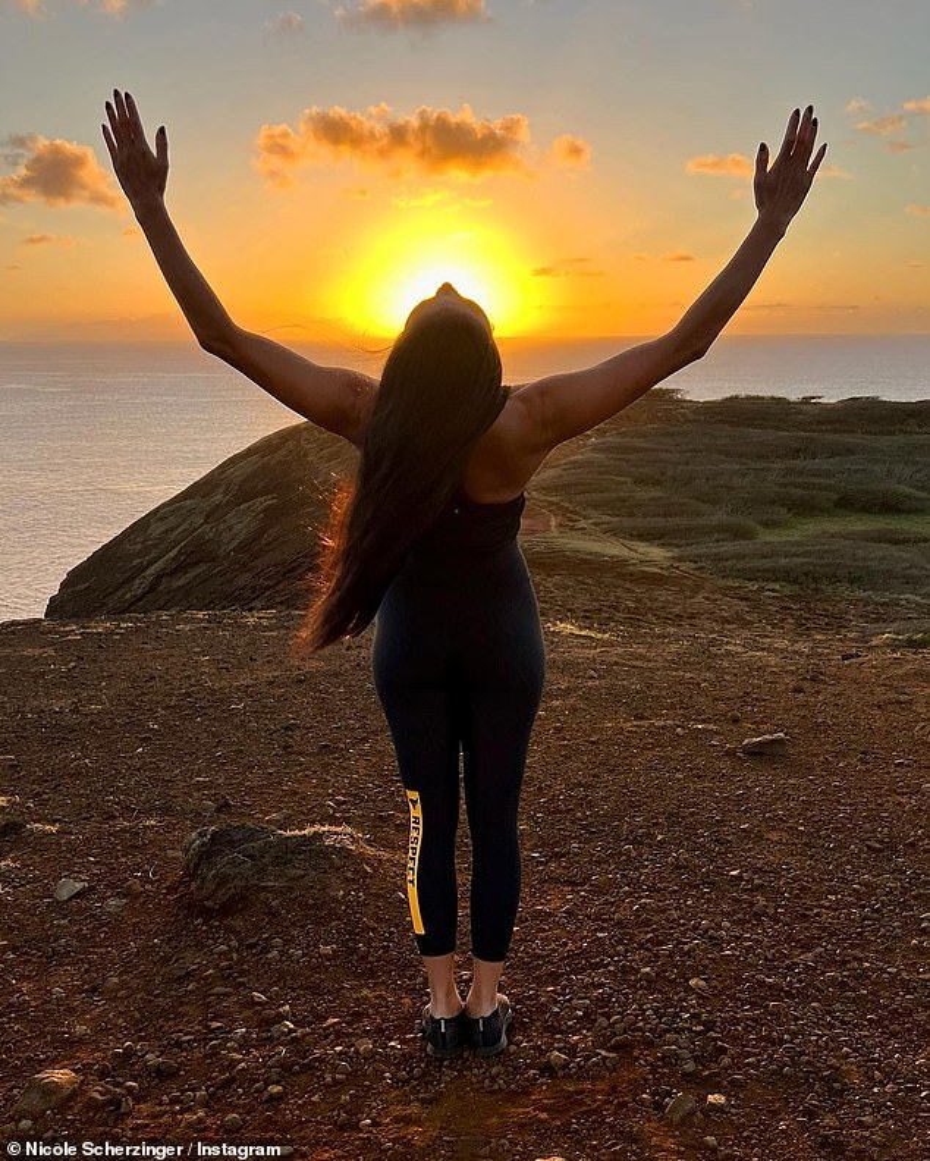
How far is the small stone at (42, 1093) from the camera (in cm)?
378.5
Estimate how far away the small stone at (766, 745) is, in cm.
763.3
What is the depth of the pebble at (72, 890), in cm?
551.6
